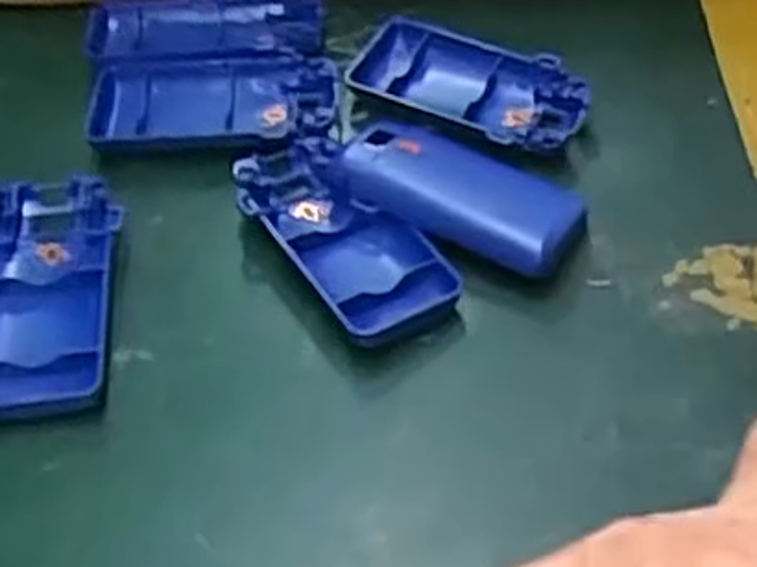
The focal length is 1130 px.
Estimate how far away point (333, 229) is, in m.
0.395
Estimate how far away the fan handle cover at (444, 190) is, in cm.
41.6
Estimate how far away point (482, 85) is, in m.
0.455
